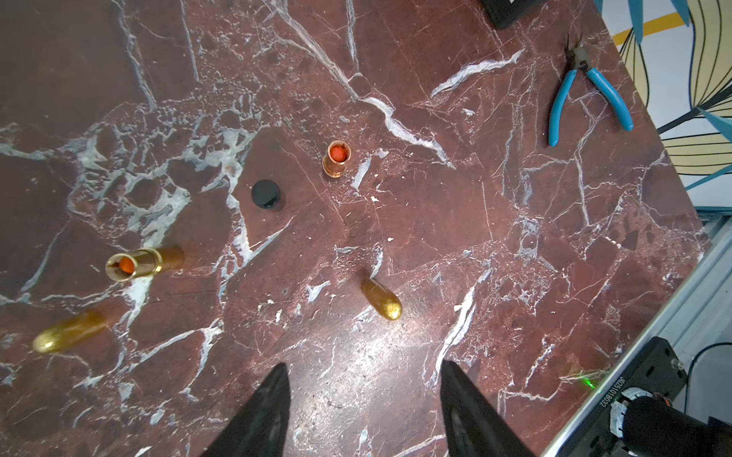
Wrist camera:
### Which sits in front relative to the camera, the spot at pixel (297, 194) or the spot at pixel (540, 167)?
The spot at pixel (297, 194).

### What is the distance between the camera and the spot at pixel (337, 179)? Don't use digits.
Ten inches.

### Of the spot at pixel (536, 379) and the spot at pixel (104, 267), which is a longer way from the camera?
The spot at pixel (536, 379).

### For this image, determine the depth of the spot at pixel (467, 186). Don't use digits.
Eleven inches.

